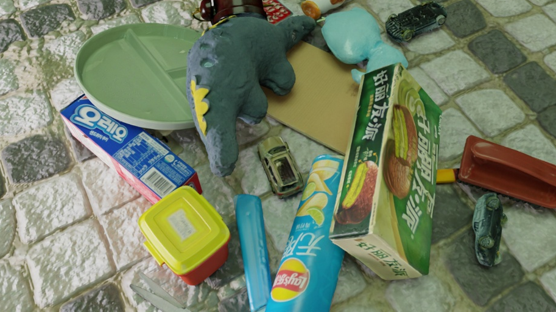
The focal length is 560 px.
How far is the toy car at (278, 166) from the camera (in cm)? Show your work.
Endpoints: (268, 137), (292, 195)
True size ≈ 8.1 cm
Size in the image = √((292 − 268)² + (195 − 137)²) = 63 px
Depth = focal length × true size ÷ size in the image = 560 × 8.1 ÷ 63 = 72.0 cm
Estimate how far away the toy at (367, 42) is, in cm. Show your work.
Endpoints: (324, 18), (407, 66)
True size ≈ 14.4 cm
Size in the image = √((407 − 324)² + (66 − 18)²) = 96 px
Depth = focal length × true size ÷ size in the image = 560 × 14.4 ÷ 96 = 84.0 cm
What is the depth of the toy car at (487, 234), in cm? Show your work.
Endpoints: (492, 192), (483, 265)
True size ≈ 8.9 cm
Size in the image = √((492 − 483)² + (265 − 192)²) = 74 px
Depth = focal length × true size ÷ size in the image = 560 × 8.9 ÷ 74 = 67.4 cm
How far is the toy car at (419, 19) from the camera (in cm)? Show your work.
Endpoints: (386, 33), (446, 11)
True size ≈ 10.1 cm
Size in the image = √((446 − 386)² + (33 − 11)²) = 64 px
Depth = focal length × true size ÷ size in the image = 560 × 10.1 ÷ 64 = 88.4 cm
